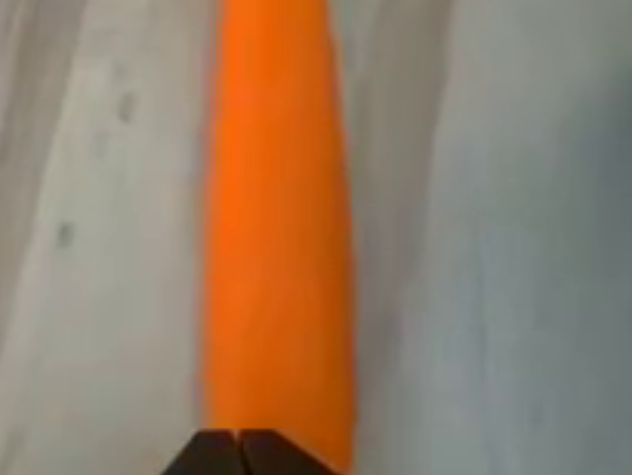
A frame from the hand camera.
Measured from the camera, the spot at pixel (164, 90) is 0.129 metres away.
The distance from the camera to the spot at pixel (41, 257) is 0.121 metres.
From the lens, the spot at pixel (266, 248) is about 0.119 metres away.
In camera coordinates, the spot at pixel (4, 57) has a depth of 0.127 metres.
From the lens, the spot at pixel (260, 97) is about 0.125 metres away.
The distance separating the spot at pixel (260, 97) and the spot at pixel (266, 248) is roughly 0.019 metres.
